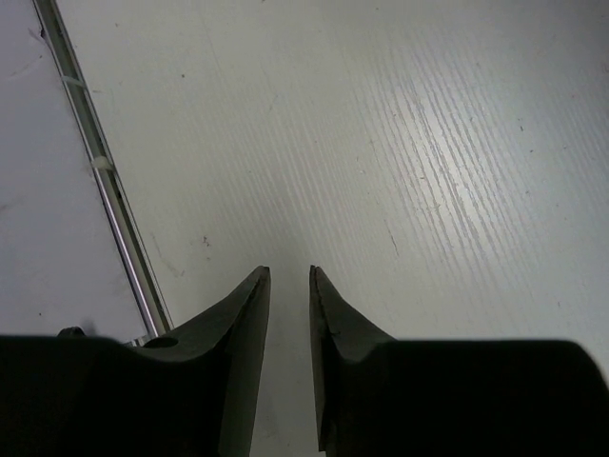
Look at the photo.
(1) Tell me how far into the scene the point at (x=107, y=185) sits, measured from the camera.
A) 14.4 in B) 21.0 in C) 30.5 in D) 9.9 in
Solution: D
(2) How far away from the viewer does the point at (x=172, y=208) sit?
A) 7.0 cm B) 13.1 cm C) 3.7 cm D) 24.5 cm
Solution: D
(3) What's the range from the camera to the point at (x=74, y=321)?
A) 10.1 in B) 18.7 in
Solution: A
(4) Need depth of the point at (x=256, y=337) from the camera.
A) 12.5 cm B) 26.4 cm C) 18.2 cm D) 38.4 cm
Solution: A
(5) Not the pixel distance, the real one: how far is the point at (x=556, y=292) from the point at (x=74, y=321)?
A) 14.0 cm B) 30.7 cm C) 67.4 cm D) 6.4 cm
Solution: B
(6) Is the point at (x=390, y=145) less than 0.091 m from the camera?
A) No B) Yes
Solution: A
